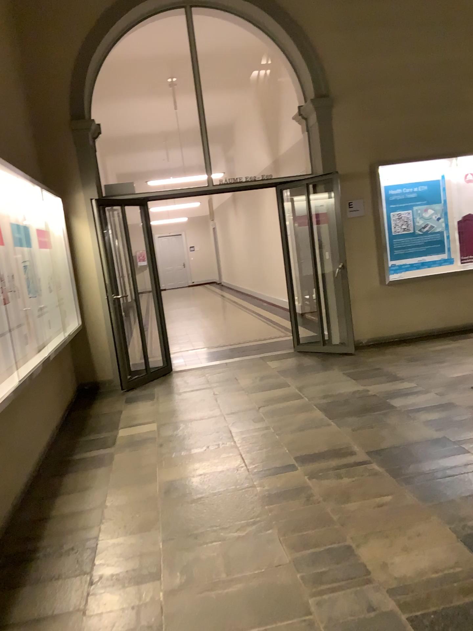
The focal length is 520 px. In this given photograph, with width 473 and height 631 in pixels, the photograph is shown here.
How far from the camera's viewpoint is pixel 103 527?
112 inches

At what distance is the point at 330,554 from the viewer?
2.36 metres

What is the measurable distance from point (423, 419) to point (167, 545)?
213 centimetres

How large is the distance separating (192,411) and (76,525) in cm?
184

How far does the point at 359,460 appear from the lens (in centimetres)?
327

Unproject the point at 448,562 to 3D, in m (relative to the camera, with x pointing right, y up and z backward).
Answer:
(0.90, -1.07, -2.22)

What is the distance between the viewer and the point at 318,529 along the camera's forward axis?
257 cm

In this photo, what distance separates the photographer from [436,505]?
2.66 m

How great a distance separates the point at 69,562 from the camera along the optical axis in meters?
2.57

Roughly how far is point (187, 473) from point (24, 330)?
1546 mm

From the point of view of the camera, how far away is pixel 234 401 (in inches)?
189

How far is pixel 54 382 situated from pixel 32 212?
1.44 m

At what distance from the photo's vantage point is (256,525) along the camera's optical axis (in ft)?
8.81

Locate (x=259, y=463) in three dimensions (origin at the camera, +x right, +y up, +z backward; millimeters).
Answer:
(153, -1014, -3426)

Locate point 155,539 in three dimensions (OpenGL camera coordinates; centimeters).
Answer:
(-41, -118, -267)

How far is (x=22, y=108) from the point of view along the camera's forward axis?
468 centimetres

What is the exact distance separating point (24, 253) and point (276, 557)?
2.81m

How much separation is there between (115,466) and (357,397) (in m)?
2.10
